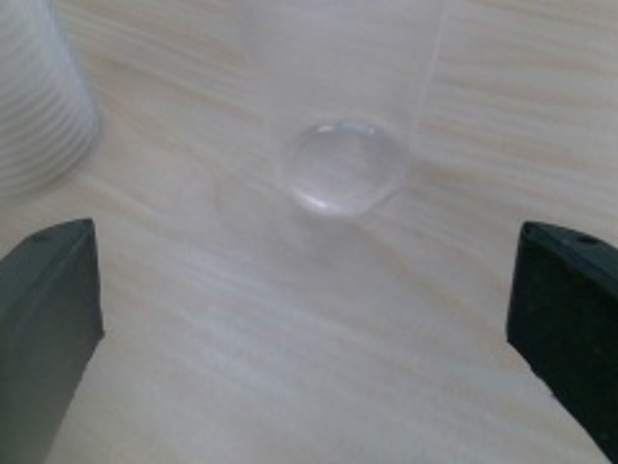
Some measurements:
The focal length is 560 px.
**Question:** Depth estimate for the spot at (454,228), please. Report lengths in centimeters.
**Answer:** 19.6 cm

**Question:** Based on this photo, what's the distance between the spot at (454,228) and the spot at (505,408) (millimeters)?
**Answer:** 61 mm

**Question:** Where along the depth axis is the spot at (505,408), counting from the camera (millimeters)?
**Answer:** 161 mm

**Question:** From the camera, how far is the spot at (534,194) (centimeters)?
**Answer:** 20.3 cm

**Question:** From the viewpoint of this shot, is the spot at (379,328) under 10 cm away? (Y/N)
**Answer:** N

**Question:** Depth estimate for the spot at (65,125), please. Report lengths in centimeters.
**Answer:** 20.6 cm

